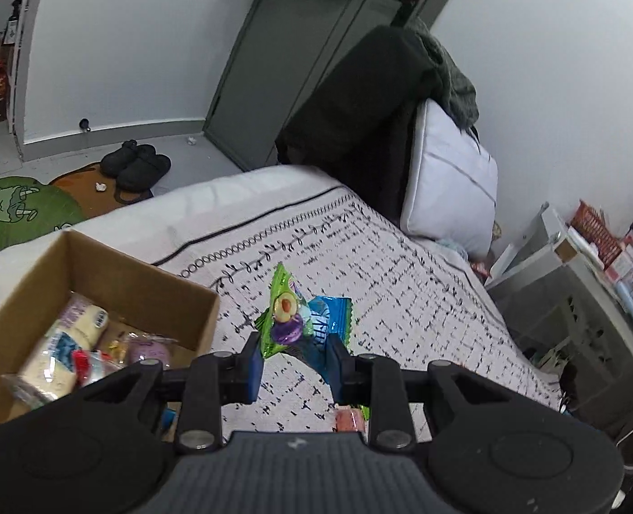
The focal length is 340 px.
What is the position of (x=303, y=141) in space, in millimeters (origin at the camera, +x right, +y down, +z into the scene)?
(-24, -223, 621)

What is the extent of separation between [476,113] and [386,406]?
79.0 cm

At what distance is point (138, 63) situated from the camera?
39.41 inches

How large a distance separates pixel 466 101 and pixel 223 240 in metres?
0.64

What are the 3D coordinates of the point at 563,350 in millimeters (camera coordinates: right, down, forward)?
(657, 241, 683)

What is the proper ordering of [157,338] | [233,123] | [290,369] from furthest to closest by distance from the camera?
[233,123], [290,369], [157,338]

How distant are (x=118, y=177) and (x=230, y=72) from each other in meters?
0.74

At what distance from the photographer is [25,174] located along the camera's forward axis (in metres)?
0.82

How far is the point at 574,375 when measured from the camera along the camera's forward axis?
2.575ft

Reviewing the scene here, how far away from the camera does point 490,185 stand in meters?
0.77

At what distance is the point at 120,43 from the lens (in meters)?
0.87

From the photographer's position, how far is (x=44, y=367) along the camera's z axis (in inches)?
6.93

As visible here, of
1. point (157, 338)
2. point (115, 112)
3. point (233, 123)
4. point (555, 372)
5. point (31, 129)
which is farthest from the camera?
point (233, 123)

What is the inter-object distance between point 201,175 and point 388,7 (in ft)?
3.19

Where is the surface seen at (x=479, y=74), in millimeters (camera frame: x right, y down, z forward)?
(500, -551, 820)

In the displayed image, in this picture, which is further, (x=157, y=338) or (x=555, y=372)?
(x=555, y=372)

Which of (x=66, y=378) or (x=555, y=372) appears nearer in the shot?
(x=66, y=378)

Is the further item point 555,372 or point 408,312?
point 555,372

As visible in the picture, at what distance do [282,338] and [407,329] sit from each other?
14.06 inches

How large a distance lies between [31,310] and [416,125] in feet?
2.20

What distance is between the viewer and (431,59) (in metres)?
0.58

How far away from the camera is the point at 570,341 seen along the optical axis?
2.189ft

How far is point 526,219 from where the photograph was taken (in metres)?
0.86
